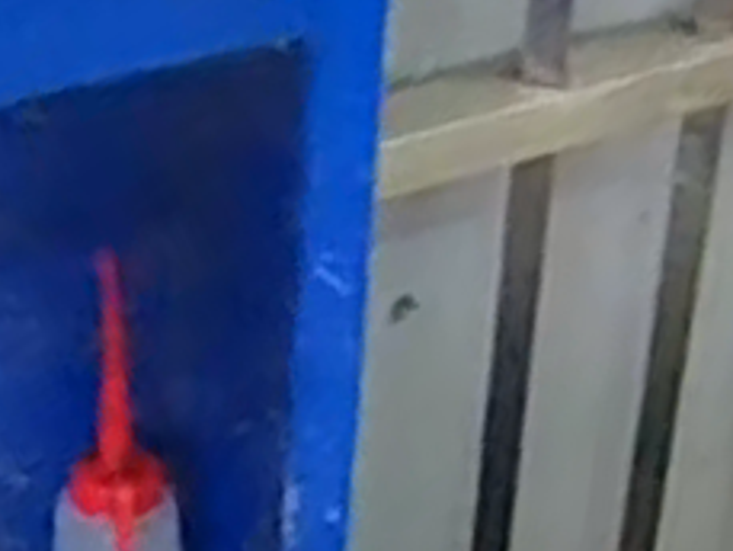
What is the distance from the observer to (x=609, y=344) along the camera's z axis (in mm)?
984

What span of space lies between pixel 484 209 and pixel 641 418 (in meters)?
0.186

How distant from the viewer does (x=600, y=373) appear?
0.990m

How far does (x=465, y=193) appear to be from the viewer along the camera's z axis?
862 millimetres

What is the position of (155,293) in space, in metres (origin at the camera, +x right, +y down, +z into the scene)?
(-0.075, 0.006, 0.717)

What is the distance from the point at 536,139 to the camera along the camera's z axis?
33.13 inches

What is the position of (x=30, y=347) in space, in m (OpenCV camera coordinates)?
(-0.116, 0.025, 0.696)

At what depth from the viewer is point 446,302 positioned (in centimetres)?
88.8

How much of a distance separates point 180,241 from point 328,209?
0.330ft

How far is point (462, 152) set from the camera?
848 mm

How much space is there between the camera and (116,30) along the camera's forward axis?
1.757 ft

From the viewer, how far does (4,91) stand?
0.519m

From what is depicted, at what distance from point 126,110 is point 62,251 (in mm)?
56

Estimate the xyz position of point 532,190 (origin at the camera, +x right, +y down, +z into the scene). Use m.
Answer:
(0.069, -0.035, 0.860)

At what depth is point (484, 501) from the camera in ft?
3.072

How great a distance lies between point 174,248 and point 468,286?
0.217 m
